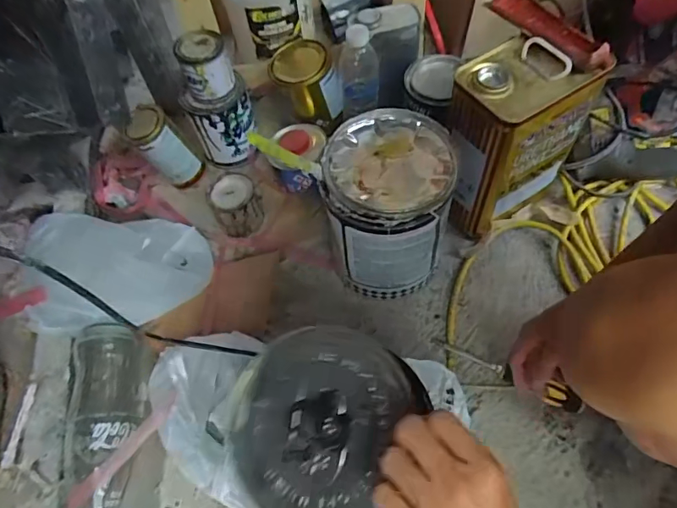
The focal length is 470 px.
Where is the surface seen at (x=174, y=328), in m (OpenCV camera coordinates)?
(-0.231, 0.105, 0.669)

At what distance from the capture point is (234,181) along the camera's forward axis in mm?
732

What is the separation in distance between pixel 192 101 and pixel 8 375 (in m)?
0.480

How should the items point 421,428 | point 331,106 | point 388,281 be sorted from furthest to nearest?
1. point 331,106
2. point 388,281
3. point 421,428

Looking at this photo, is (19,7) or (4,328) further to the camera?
(4,328)

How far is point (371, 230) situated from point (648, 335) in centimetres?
31.0

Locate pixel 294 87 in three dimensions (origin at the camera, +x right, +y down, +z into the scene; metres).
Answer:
(-0.067, -0.256, 0.729)

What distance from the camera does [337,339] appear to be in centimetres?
38.9

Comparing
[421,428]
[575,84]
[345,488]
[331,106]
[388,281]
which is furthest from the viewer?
[331,106]

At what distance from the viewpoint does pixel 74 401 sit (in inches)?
23.70

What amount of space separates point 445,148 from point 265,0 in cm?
47.7

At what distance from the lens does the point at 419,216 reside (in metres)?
0.513

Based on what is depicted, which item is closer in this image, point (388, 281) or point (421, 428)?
point (421, 428)

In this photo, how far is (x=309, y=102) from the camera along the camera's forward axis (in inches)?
29.79

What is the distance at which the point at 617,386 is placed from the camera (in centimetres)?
25.8

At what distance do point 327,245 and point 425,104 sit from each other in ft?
0.846

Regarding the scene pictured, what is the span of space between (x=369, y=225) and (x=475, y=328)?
0.251m

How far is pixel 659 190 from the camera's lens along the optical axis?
29.20 inches

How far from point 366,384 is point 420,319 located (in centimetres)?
31.9

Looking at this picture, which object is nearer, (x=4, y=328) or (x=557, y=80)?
(x=557, y=80)

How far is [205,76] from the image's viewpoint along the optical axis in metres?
0.682

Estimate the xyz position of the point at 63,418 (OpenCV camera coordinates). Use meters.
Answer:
(-0.344, 0.206, 0.593)

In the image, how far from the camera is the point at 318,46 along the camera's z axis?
74.7cm
